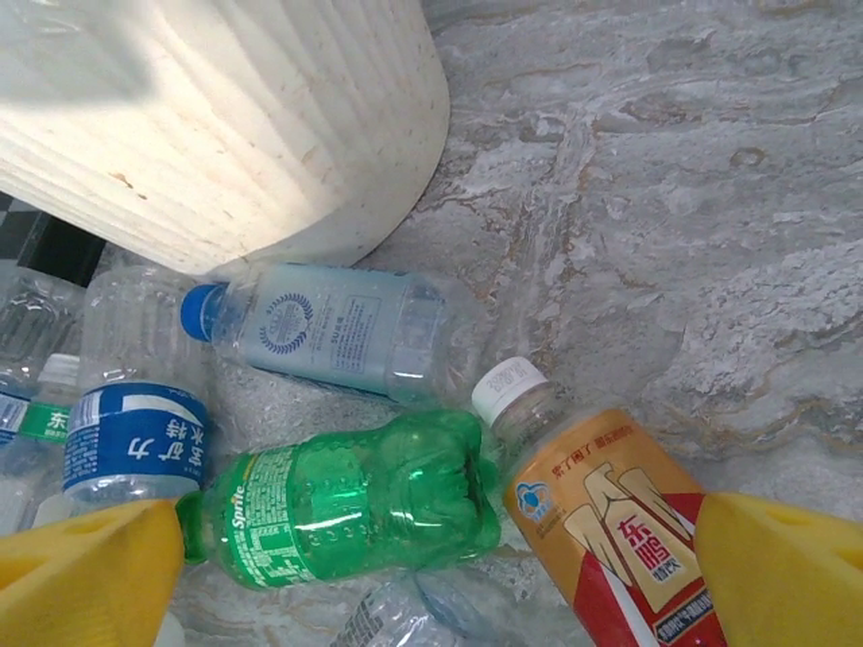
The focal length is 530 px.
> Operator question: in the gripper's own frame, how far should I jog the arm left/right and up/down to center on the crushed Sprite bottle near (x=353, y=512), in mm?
Go 30 mm left and 75 mm down.
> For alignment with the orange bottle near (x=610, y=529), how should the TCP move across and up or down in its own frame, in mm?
Go 54 mm right and 54 mm down.
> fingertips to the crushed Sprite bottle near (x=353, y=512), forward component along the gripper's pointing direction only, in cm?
Roughly 7.8 cm ahead of the tips.
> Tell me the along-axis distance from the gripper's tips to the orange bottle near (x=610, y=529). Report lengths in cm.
5.0 cm more.
